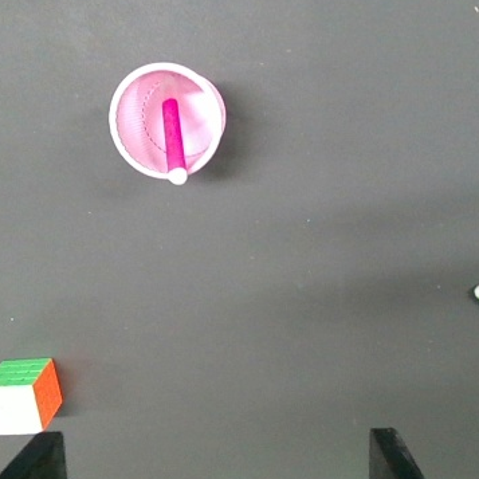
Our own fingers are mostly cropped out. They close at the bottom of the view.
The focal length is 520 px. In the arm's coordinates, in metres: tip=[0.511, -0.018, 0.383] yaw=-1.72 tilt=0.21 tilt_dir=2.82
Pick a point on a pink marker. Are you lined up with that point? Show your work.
Pink marker: pixel (175, 154)
Where the gripper would land: (255, 217)
Offset right in the image ≈ -0.060 m
Offset up in the image ≈ 0.073 m
Image right, in the arm's axes = (cos(yaw), sin(yaw)) = (cos(-1.72), sin(-1.72)) = (-0.149, -0.989)
Image up, in the arm's axes = (-sin(yaw), cos(yaw)) = (0.989, -0.149)
Move = offset right × image right + offset up × image up = -0.060 × (-0.149, -0.989) + 0.073 × (0.989, -0.149) = (0.081, 0.048) m
New position = tip + move = (0.511, -0.018) + (0.081, 0.048) = (0.592, 0.030) m
Length of the move = √(0.081² + 0.048²) = 0.094 m
Lined up (within 0.02 m)? 0.094 ≥ 0.02, so no
